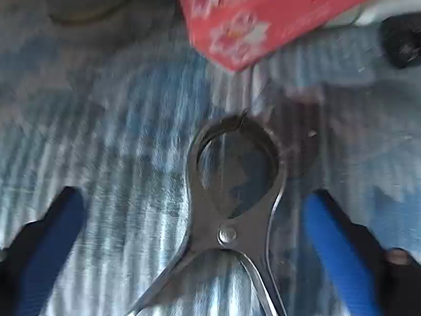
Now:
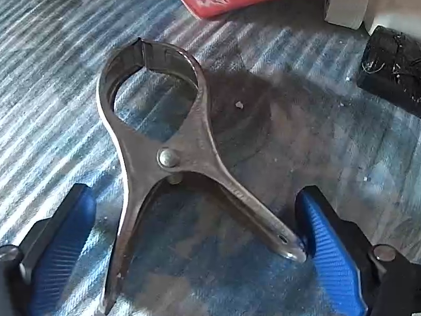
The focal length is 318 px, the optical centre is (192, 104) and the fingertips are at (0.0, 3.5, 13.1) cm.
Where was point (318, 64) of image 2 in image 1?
[338, 68]
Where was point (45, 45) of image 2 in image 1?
[102, 170]
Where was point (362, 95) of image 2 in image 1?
[377, 76]
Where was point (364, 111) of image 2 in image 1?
[384, 88]
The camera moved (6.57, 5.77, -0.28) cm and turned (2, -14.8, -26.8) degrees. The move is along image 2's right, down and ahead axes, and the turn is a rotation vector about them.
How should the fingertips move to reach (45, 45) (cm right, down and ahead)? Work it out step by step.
Same point in image 1: (102, 170)
Lens distortion: too large to triangulate
Estimated depth ~ 16.2 cm
Right of the camera ~ -8.2 cm
Down from the camera ~ -3.3 cm
From the fingertips = (right, down, depth) - fingertips = (-8.2, -3.3, 16.2) - (0.0, 3.5, 13.1) = (-8.2, -6.8, 3.1) cm
Is that point where the fingertips would close? no
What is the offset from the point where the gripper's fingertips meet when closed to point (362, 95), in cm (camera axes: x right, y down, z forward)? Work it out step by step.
Same point in image 1: (377, 76)
Lens distortion: too large to triangulate
Estimated depth ~ 14.5 cm
Right of the camera ~ 8.6 cm
Down from the camera ~ -0.4 cm
From the fingertips = (right, down, depth) - fingertips = (8.6, -0.4, 14.5) - (0.0, 3.5, 13.1) = (8.6, -3.9, 1.4) cm
Is that point where the fingertips would close? no
